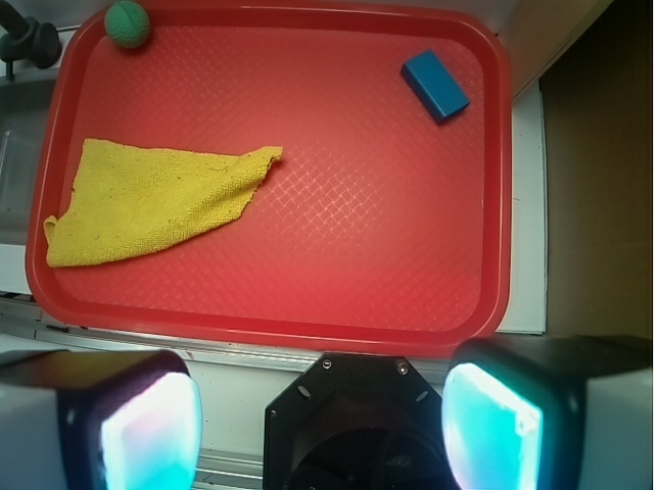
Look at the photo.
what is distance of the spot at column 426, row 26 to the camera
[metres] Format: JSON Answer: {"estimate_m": 0.340}
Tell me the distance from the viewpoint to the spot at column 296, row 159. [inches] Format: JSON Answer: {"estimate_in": 13.4}
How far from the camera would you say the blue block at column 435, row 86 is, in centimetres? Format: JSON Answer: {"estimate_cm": 33.2}
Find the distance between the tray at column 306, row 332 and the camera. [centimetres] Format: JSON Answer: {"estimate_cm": 31.4}
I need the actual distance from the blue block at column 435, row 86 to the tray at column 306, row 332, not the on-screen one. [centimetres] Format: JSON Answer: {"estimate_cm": 27.6}
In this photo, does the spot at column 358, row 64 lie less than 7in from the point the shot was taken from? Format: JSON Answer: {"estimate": false}
